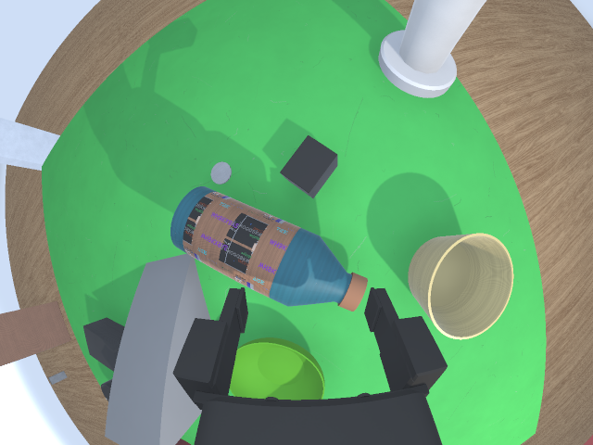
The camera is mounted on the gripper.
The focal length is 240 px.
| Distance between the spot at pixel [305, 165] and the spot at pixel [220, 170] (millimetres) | 101 |
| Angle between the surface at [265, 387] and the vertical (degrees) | 54 |
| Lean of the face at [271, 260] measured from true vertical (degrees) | 81 |
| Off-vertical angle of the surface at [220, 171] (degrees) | 90 |
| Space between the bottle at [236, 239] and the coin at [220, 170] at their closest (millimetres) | 17 |
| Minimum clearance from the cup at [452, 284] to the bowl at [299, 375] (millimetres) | 104 |
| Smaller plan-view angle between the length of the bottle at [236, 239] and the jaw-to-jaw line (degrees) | 22 |
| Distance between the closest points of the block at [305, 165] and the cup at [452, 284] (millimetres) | 107 |
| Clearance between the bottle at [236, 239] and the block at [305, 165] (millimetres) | 27 |
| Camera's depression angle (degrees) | 81 |
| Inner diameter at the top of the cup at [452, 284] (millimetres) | 78 |
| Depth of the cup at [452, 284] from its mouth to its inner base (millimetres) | 64 |
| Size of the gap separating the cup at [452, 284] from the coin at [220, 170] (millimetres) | 198 |
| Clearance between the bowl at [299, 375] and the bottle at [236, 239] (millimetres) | 38 |
